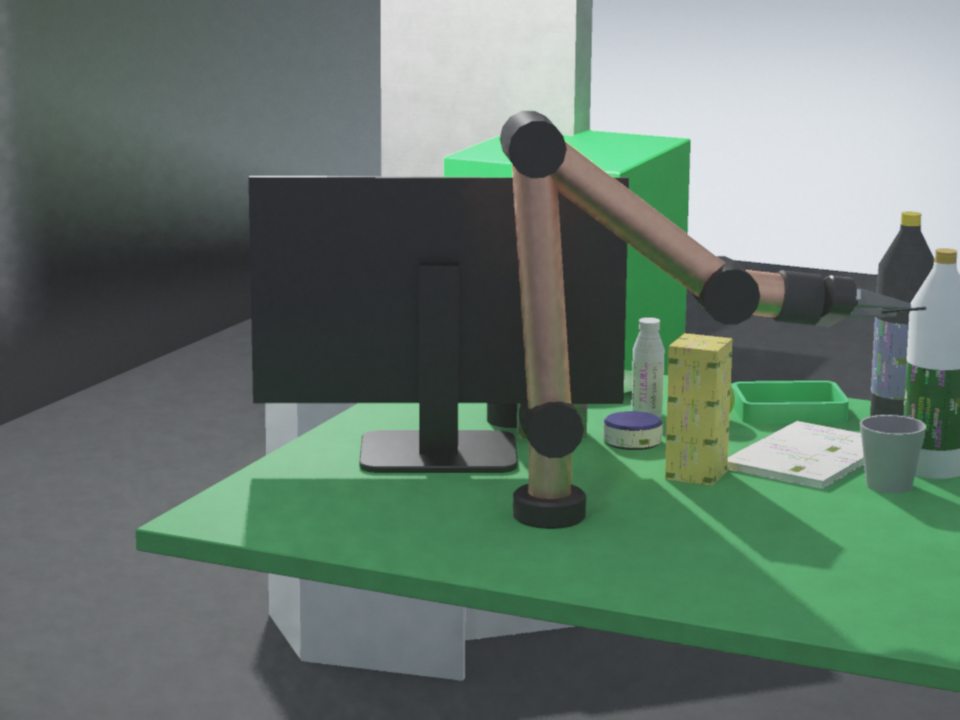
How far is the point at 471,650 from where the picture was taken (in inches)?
187.16

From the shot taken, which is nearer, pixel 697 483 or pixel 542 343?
pixel 542 343

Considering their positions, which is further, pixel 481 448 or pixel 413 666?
pixel 413 666

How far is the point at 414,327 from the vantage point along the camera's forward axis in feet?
10.57

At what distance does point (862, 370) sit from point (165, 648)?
277.2 cm

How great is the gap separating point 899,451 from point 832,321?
0.23 meters

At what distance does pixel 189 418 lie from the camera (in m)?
6.30

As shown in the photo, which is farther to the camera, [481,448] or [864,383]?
[864,383]

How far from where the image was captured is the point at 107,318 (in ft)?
21.73

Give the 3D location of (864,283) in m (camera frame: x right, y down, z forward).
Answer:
(1.302, -0.259, 7.862)

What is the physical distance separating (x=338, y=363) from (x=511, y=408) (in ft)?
0.97

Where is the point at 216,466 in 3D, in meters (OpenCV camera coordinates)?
(-0.670, 0.271, 5.903)

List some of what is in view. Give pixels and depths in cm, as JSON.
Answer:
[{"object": "cup", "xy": [891, 452], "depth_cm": 310.0}]

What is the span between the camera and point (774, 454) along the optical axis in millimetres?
3247

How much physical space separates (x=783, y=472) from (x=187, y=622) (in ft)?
6.71

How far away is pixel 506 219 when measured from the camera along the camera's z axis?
10.442ft

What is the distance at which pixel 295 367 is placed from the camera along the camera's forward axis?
3233 mm

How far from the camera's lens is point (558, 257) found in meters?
2.91
